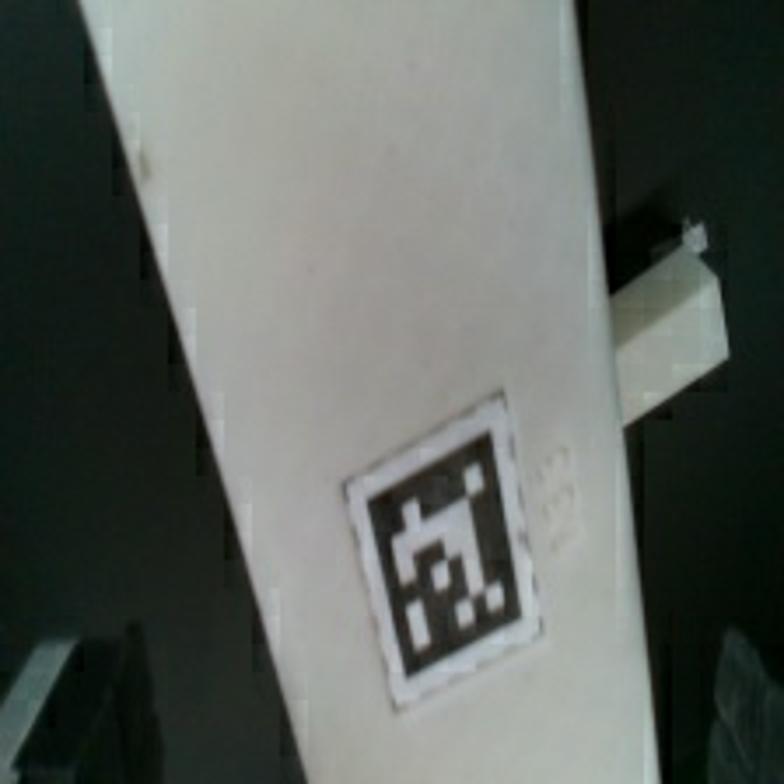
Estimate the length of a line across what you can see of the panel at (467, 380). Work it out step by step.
True size ≈ 6.0 cm
Endpoints: (204, 410), (611, 365)
Apparent size = √((611 − 204)² + (410 − 365)²) = 409 px
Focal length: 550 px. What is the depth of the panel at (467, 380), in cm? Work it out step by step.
Depth = focal length × true size / apparent size = 550 × 6.0 / 409 = 8.1 cm
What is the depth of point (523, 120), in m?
0.074
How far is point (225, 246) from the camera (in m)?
0.075
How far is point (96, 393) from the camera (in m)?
0.270
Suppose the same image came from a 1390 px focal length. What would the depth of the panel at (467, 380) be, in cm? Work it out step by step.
Depth = focal length × true size / apparent size = 1390 × 6.0 / 409 = 20.4 cm
